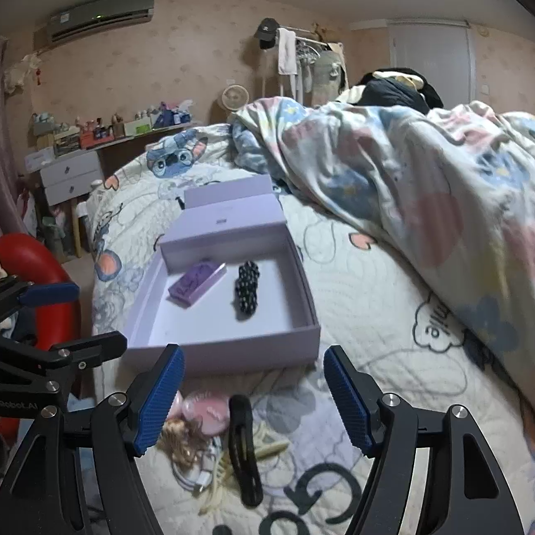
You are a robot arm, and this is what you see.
How long is the purple case near (196,281) please? Give it in inches. Number only. 3.6
distance from the black dotted hair clip near (246,288) to the rumpled floral duvet near (445,185)? Give it in inches. Number only. 13.2
